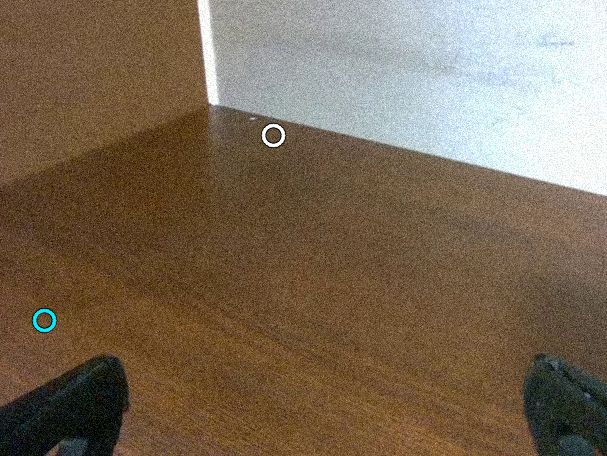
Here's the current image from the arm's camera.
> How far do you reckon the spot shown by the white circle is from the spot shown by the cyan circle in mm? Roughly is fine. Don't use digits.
four hundred twenty-five millimetres
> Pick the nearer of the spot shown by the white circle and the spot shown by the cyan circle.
the spot shown by the cyan circle
